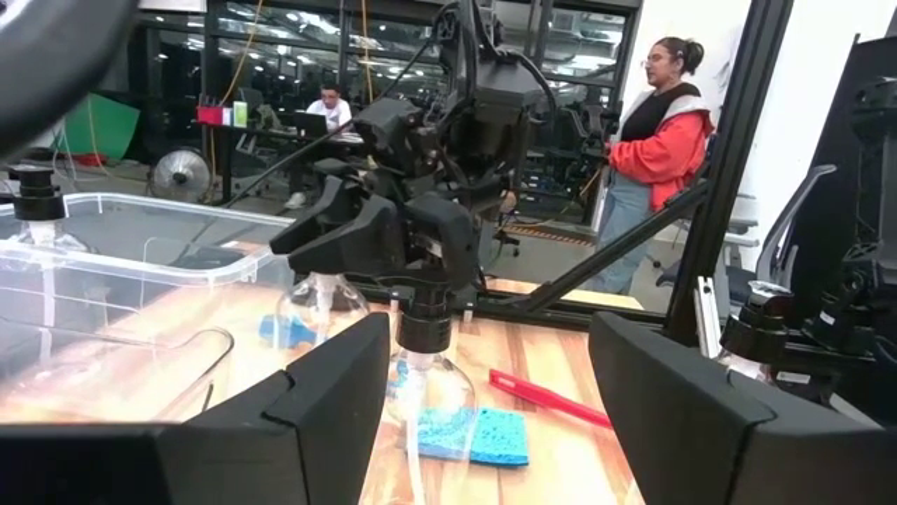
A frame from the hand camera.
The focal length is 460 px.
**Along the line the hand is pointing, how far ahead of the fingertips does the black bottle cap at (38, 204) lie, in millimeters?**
Something like 232 millimeters.

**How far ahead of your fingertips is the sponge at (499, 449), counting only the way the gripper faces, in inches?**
7.9 inches along the approach axis.

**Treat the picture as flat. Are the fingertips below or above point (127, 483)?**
The fingertips appear above point (127, 483) in the picture.

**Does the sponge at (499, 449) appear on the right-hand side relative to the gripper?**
Yes

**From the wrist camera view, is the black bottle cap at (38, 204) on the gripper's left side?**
Yes

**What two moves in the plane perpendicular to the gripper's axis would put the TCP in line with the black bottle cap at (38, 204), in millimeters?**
Move 321 millimeters to the left and 23 millimeters down.

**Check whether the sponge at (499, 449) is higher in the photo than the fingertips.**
No.

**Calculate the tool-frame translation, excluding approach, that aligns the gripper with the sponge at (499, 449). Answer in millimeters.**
The alignment correction needed for the sponge at (499, 449) in the gripper's own frame is 29 millimeters to the right and 222 millimeters down.

